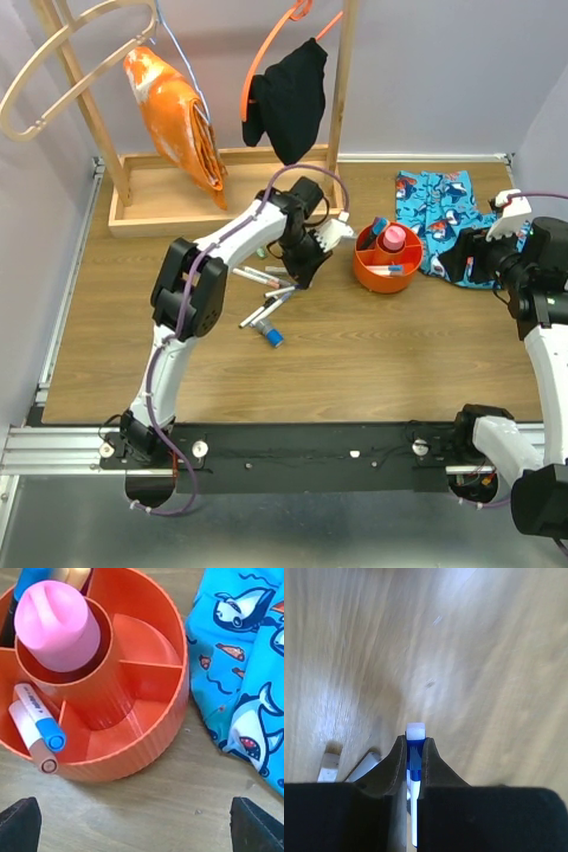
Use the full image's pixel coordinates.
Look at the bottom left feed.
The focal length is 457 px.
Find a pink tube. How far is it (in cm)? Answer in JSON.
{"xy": [56, 625], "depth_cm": 23.7}
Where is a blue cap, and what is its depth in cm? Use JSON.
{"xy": [54, 735], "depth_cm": 27.3}
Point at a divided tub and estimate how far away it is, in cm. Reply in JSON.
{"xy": [125, 758], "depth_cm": 29.9}
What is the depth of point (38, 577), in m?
0.26
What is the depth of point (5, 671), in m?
0.34
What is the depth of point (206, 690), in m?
0.36
